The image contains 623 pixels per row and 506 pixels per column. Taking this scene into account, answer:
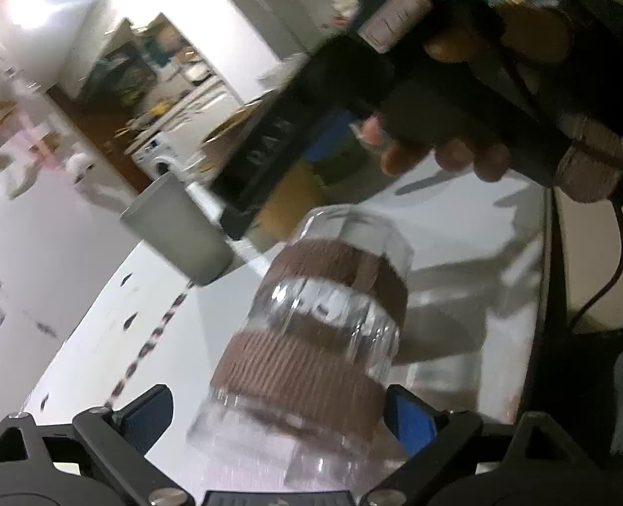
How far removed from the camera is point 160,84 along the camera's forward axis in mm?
2744

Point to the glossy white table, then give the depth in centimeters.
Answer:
(90,354), 42.5 centimeters

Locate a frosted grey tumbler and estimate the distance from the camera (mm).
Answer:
[179, 229], 336 mm

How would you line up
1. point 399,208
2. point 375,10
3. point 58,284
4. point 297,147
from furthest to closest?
point 58,284 → point 399,208 → point 297,147 → point 375,10

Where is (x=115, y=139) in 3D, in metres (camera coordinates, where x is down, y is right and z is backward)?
(-1.094, -1.742, -2.934)

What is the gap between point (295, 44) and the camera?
1766mm

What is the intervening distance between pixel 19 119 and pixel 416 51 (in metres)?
1.308

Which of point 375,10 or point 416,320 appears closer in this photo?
point 375,10

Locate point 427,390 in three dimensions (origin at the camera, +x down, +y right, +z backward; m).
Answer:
(0.062, 0.055, -0.157)

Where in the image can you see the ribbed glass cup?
[313, 339]

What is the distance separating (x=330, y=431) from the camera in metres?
0.108

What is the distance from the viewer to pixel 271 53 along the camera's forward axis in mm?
1677

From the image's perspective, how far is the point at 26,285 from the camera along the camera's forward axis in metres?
0.918

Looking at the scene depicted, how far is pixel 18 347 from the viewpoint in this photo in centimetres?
87.6

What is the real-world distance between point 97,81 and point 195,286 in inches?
116.67

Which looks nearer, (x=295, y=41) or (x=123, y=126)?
(x=295, y=41)

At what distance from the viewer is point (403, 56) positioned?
121 mm

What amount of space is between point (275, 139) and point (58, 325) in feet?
3.962

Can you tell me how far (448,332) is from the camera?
174 mm

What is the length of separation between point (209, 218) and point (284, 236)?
8.7 centimetres
